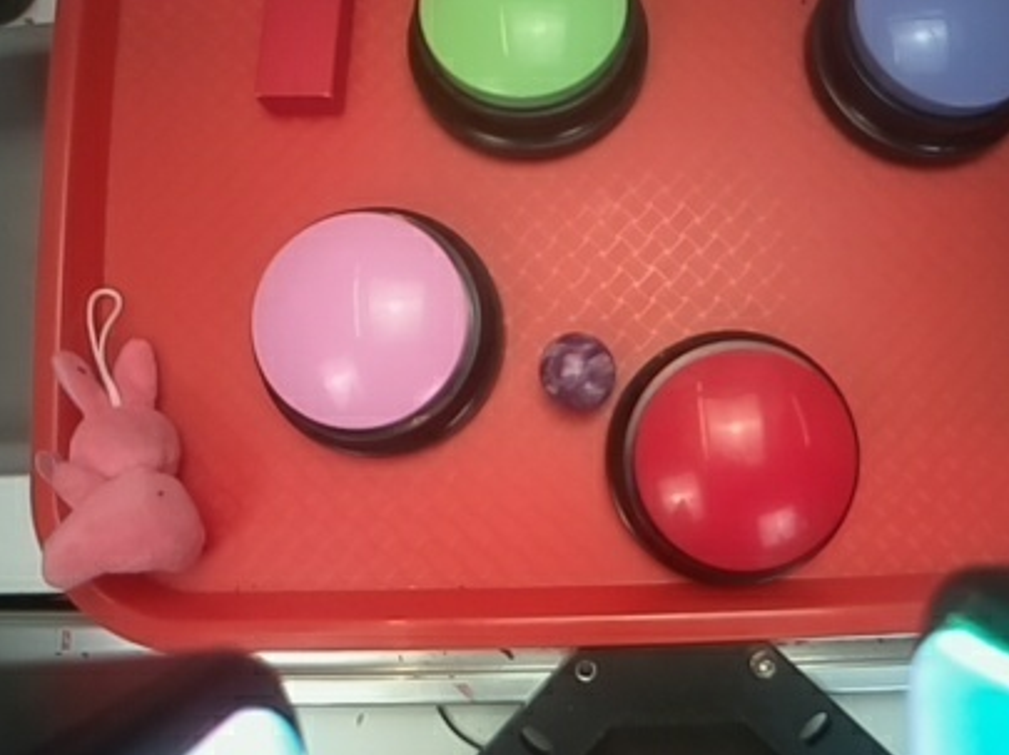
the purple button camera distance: 0.269 metres
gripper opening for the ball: 0.025 metres
